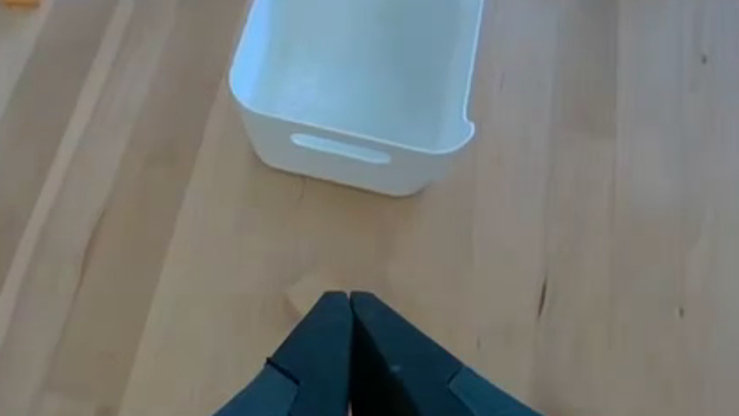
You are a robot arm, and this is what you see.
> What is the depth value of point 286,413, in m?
0.061 m
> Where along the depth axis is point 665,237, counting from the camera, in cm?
41.4 cm
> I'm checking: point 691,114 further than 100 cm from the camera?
no
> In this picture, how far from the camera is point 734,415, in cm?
37.3 cm
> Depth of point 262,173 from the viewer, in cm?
38.7 cm
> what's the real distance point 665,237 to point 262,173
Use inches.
10.9 in
